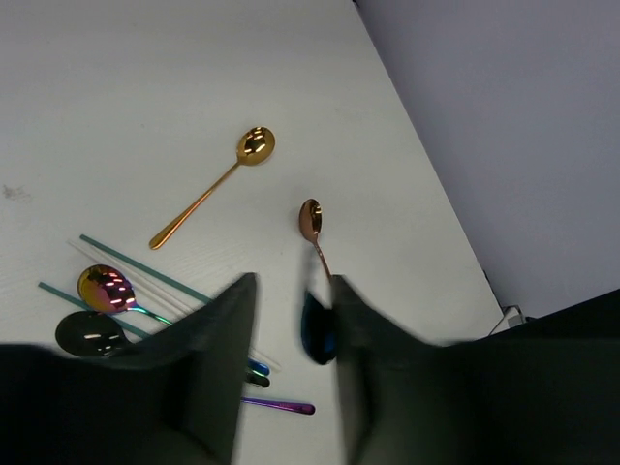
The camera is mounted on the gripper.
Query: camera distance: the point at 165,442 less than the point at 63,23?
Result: Yes.
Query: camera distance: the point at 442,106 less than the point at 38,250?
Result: No.
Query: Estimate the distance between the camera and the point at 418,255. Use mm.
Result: About 608 millimetres.
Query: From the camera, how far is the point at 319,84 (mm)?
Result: About 586 millimetres.
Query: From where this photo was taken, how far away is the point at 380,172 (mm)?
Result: About 612 millimetres.
